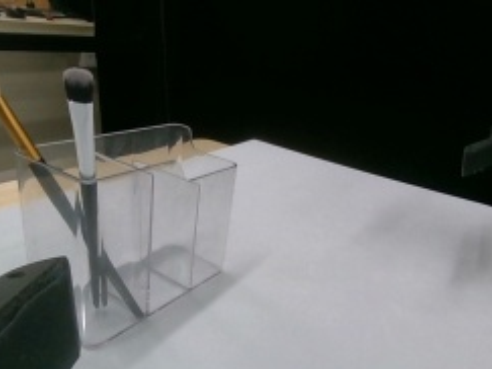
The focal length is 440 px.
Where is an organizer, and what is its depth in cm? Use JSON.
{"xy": [136, 224], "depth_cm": 23.5}
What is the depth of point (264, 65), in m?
1.389
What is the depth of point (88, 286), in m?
0.228
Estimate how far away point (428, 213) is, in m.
0.513
